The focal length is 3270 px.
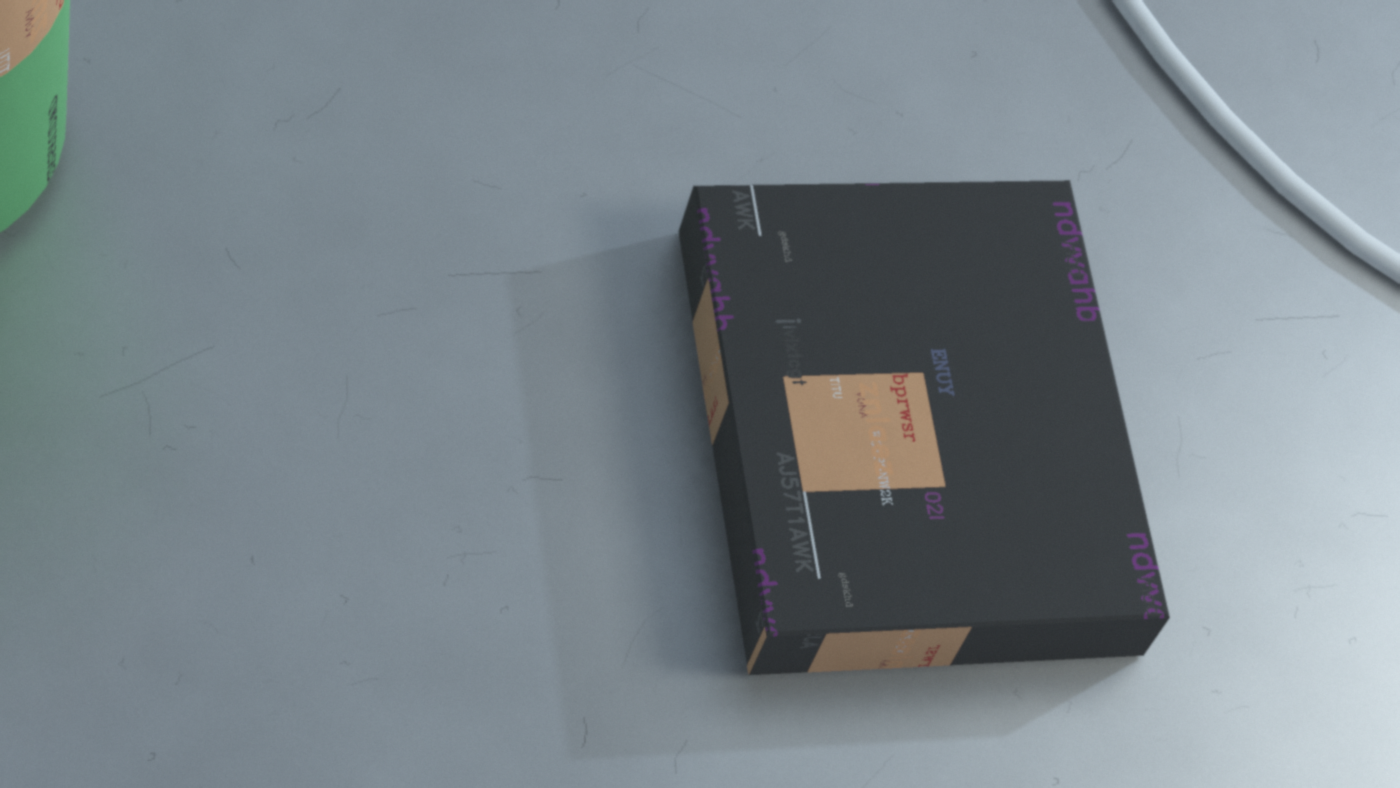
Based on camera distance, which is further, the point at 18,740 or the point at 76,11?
the point at 76,11

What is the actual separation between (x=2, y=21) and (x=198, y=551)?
0.127 meters

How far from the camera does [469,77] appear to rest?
0.811m

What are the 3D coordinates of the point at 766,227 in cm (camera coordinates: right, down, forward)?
(1.6, -4.0, 77.9)

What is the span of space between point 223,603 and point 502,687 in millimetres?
65

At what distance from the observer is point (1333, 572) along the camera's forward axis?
2.577 feet

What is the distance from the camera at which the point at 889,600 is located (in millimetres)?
734

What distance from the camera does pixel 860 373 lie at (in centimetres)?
76.3

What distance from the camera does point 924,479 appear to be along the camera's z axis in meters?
0.752

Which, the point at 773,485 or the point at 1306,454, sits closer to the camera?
the point at 773,485

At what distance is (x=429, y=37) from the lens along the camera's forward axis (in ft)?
2.675

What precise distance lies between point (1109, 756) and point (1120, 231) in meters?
0.146

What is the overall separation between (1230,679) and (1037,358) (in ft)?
0.288

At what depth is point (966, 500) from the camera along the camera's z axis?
751 millimetres

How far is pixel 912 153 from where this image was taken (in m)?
0.825

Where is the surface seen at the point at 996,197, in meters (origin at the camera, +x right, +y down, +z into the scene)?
(0.072, -0.048, 0.796)

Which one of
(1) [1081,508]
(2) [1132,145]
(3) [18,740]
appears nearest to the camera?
(3) [18,740]
